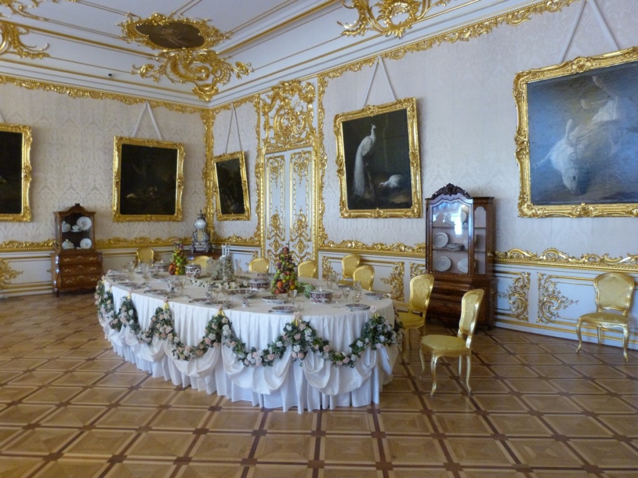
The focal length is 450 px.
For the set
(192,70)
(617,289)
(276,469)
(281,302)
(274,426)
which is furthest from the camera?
(192,70)

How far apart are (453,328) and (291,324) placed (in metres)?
3.56

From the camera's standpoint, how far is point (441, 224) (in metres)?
6.51

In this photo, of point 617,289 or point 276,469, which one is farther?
point 617,289

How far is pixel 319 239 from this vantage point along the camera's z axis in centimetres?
870

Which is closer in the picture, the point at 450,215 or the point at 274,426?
the point at 274,426

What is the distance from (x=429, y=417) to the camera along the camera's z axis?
3.54 m

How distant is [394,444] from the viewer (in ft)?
10.3

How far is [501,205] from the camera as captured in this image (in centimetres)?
626

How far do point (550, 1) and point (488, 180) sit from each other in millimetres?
2356

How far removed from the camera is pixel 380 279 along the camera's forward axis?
766 cm

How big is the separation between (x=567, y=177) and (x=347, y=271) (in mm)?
3496

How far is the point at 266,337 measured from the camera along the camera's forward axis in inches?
143

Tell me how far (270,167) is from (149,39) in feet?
13.2

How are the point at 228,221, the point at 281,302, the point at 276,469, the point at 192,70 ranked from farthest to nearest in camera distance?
1. the point at 228,221
2. the point at 192,70
3. the point at 281,302
4. the point at 276,469

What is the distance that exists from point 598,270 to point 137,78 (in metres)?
9.55

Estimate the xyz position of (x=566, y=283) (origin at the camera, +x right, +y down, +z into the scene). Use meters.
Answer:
(3.18, 0.57, 5.76)

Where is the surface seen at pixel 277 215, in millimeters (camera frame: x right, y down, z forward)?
(-884, -499, 9562)

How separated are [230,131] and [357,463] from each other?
9.11 meters

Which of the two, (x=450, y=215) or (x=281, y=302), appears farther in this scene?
(x=450, y=215)

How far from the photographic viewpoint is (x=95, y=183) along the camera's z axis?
380 inches

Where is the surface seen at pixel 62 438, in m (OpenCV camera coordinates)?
(-1.83, 1.42, 3.20)

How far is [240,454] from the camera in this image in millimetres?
2990
